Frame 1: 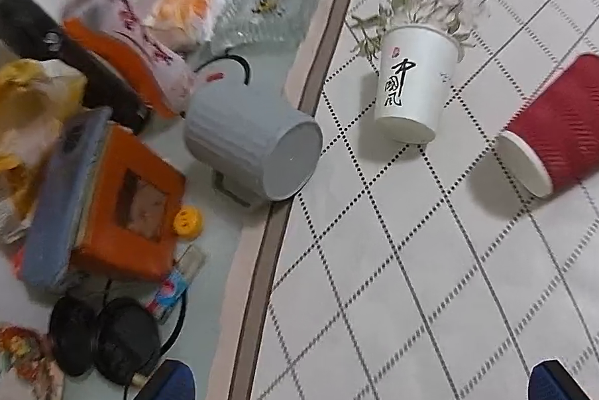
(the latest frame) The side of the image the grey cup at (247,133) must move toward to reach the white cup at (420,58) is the right.
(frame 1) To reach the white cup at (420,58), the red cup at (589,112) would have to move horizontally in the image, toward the left.
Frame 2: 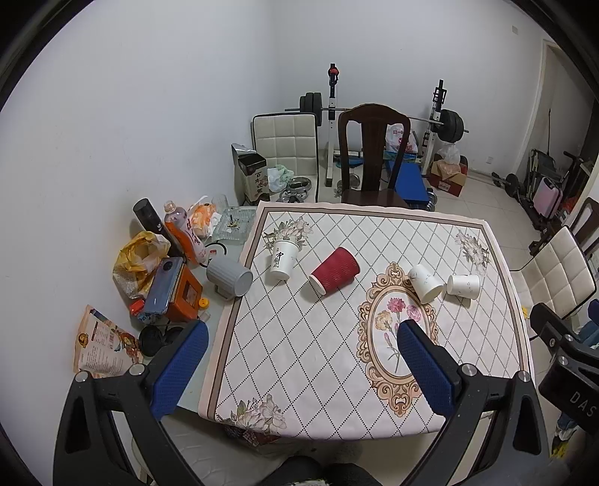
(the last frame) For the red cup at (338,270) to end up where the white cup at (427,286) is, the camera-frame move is 22.2 cm to the right, 3.9 cm down and 4.6 cm back.
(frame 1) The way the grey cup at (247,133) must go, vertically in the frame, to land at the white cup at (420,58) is up.
